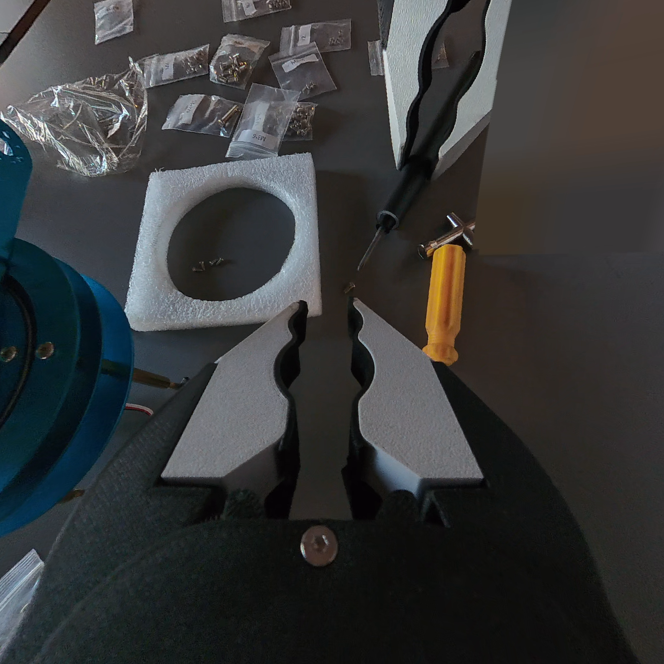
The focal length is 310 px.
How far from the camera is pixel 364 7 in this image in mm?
275

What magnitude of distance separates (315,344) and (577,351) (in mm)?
140

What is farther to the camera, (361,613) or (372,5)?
(372,5)

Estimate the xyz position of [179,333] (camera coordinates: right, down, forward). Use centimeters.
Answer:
(-9.4, 0.1, 19.0)

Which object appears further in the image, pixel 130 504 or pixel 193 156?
pixel 193 156

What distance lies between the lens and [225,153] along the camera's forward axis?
0.23 metres

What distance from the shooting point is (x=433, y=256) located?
182mm

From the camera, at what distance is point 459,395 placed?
8.3 cm

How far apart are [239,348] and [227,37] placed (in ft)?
1.05

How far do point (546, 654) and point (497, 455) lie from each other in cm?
3.3

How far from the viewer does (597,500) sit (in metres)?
0.14

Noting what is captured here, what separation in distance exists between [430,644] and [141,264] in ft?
0.71

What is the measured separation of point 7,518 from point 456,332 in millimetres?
201

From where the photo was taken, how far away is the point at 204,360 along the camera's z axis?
183mm

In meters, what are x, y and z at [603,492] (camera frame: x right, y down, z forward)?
(0.125, 0.074, 0.144)

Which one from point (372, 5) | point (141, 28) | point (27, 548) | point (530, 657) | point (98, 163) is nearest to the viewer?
point (530, 657)

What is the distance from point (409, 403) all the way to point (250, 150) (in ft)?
0.73

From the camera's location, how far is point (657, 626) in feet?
0.42

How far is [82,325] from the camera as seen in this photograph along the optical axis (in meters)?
0.12

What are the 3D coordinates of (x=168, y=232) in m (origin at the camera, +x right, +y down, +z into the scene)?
(-0.111, -0.067, 0.208)

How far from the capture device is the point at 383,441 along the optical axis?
71 mm

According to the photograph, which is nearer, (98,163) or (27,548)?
(27,548)

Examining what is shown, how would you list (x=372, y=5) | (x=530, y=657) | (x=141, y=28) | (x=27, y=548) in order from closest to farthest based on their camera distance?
(x=530, y=657) < (x=27, y=548) < (x=372, y=5) < (x=141, y=28)
